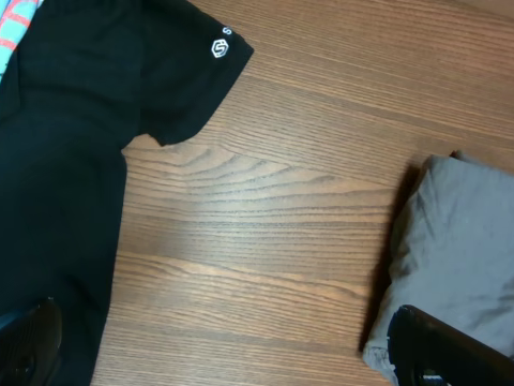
The grey garment located at 479,242 is positioned to the gripper's right.
The black T-shirt located at 124,68 is positioned to the gripper's left.
Projected onto the approach axis, the distance from the fingertips to the grey garment located at 479,242 comes to 27.3 cm.
In the wrist view, the vertical jog that puts the tool tip in line with the black T-shirt located at 124,68 is 3.3 cm up.
